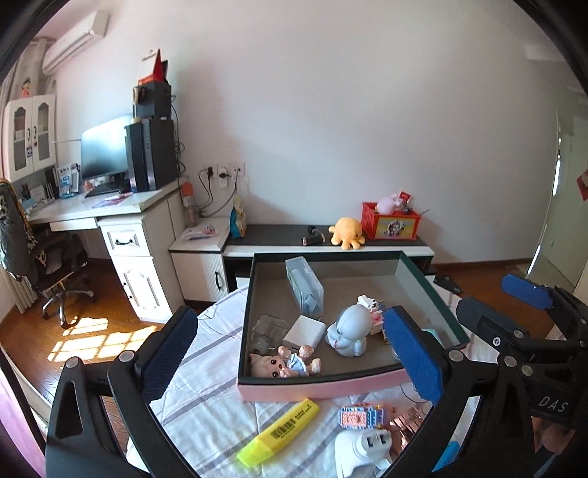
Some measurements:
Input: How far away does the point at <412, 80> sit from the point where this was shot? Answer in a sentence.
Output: Its depth is about 101.7 cm.
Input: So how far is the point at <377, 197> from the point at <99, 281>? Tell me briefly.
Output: roughly 226.6 cm
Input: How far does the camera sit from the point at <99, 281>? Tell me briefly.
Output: Maybe 138.8 cm.
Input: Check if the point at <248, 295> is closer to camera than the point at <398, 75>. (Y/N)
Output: Y
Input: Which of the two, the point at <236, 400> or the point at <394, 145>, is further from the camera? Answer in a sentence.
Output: The more distant is the point at <394, 145>.
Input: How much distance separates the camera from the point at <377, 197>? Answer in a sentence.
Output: I'd estimate 137.5 cm.
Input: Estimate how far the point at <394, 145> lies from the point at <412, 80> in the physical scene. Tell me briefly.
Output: 50.0 cm or so.
